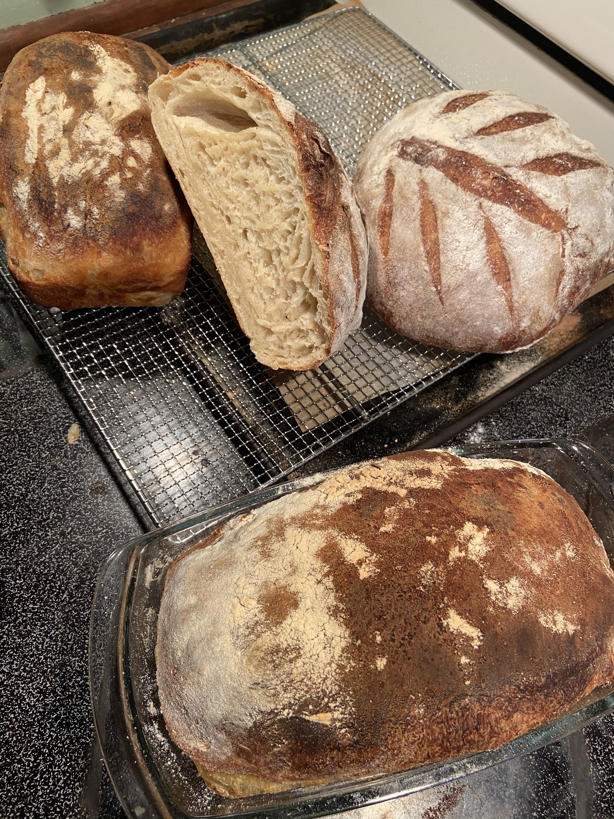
From where the picture was taken, the large air hole in crumb is about 46.2 centimeters away.
From the lens, the sourdough loaf at (267, 209) is about 43.4 centimeters away.
Measured from the camera, the surface at (565, 632) is 31.3 centimeters away.
In the depth comparison of the surface at (100, 126) and the surface at (350, 139), the closer one is the surface at (100, 126).
Measured from the camera, the surface at (434, 288) is 45.6 centimeters away.
